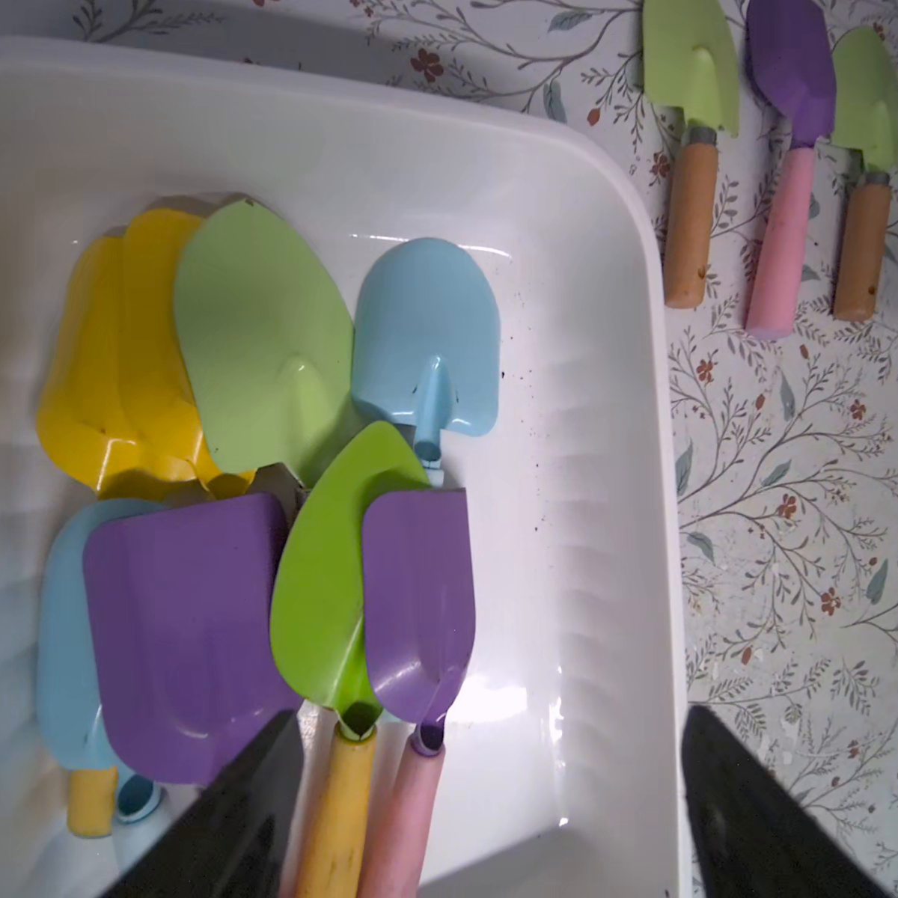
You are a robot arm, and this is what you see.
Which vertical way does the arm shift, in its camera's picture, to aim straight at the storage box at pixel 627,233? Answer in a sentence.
Per the wrist feed, pointing the jaws at the storage box at pixel 627,233 needs a move up.

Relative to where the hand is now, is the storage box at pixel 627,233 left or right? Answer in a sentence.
With respect to the fingers, the storage box at pixel 627,233 is located on the right.

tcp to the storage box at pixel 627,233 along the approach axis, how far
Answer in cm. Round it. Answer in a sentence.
Depth-wise, along the approach, the storage box at pixel 627,233 lies in front of the fingers by 15 centimetres.

